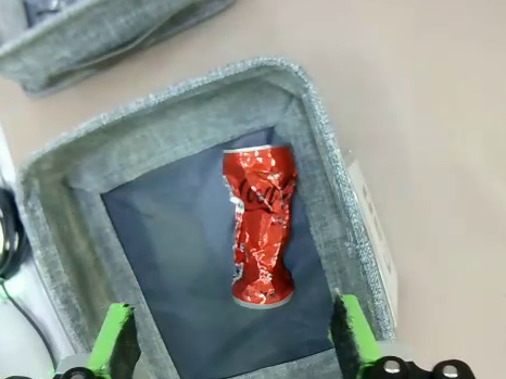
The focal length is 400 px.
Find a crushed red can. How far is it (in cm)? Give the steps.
Pixel: (257, 227)
Opposite edges: (258, 147), (269, 306)
Span in the image = √((269 − 258)² + (306 − 147)²) = 159 px
Real span ≈ 11.6 cm
Distance from the camera = focal length × real span / span in the image = 400 × 11.6 / 159 = 29.2 cm
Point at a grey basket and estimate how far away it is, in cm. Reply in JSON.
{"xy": [59, 223], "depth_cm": 30.1}
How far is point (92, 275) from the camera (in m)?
0.334
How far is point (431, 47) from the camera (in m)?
0.290
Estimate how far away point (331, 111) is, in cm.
31.0
